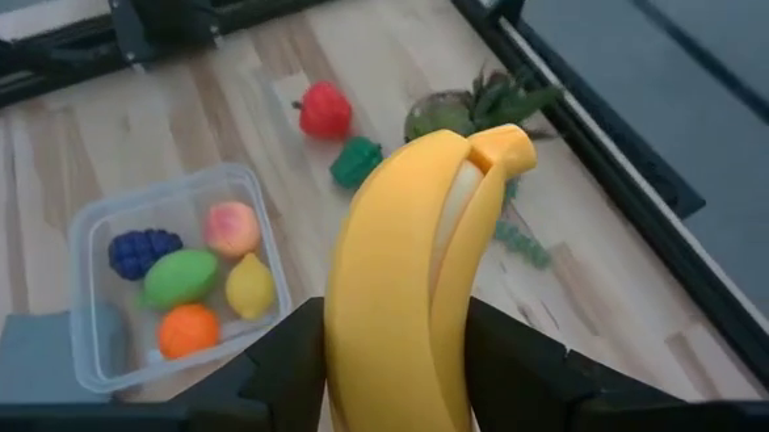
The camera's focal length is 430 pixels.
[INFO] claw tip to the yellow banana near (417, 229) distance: 3.2 centimeters
